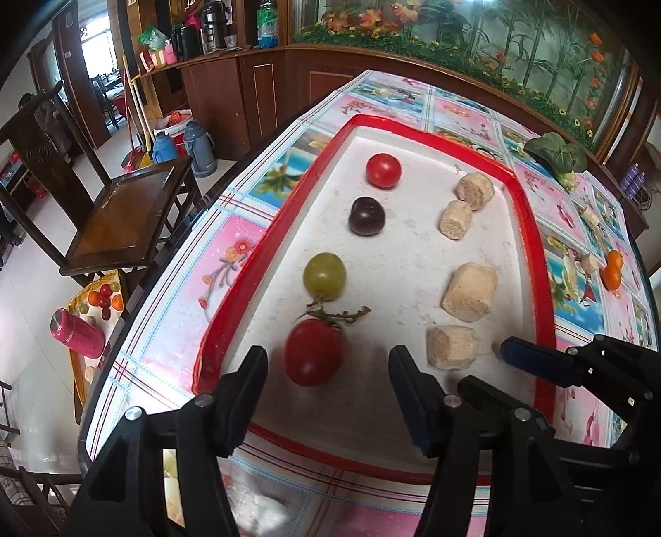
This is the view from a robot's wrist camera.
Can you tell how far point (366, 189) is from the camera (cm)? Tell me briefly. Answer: The camera sees point (366, 189) at a depth of 21 centimeters.
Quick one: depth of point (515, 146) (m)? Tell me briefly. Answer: Relative to the camera, point (515, 146) sits at a depth of 0.32 meters.
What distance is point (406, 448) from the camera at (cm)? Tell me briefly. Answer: Point (406, 448) is at a depth of 11 centimeters.
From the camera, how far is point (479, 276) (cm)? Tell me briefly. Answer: The camera sees point (479, 276) at a depth of 14 centimeters.
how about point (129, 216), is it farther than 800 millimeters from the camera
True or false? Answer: false
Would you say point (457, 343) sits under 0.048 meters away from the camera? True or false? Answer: false
